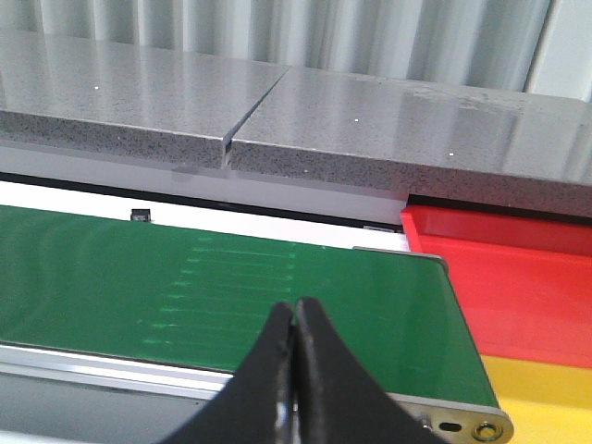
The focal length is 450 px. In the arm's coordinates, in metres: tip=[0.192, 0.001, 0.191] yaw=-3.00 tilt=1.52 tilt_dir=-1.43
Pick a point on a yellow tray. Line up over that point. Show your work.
Yellow tray: pixel (546, 398)
Spot straight below the gripper: below the image
Gap right in the image ≈ 0.190 m
Gap up in the image ≈ 0.161 m
Image right, in the arm's axes = (cos(yaw), sin(yaw)) = (cos(-3.00), sin(-3.00)) = (-0.990, -0.141)
Image up, in the arm's axes = (-sin(yaw), cos(yaw)) = (0.141, -0.990)
Move = gap right × image right + gap up × image up = 0.190 × (-0.990, -0.141) + 0.161 × (0.141, -0.990) = (-0.165, -0.186) m
Target = tip + move = (0.192, 0.001) + (-0.165, -0.186) = (0.027, -0.185) m
Distance to move = √((-0.165)² + (-0.186)²) = 0.249 m
Lined up already (within 0.02 m)? 0.249 ≥ 0.02, so no
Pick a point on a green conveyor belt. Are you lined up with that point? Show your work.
Green conveyor belt: pixel (91, 284)
Spot straight below the gripper: below the image
Gap right in the image ≈ -0.134 m
Gap up in the image ≈ 0.165 m
Image right, in the arm's axes = (cos(yaw), sin(yaw)) = (cos(-3.00), sin(-3.00)) = (-0.990, -0.141)
Image up, in the arm's axes = (-sin(yaw), cos(yaw)) = (0.141, -0.990)
Move = gap right × image right + gap up × image up = -0.134 × (-0.990, -0.141) + 0.165 × (0.141, -0.990) = (0.156, -0.144) m
Target = tip + move = (0.192, 0.001) + (0.156, -0.144) = (0.348, -0.143) m
Distance to move = √(0.156² + (-0.144)²) = 0.212 m
Lined up (within 0.02 m)? 0.212 ≥ 0.02, so no
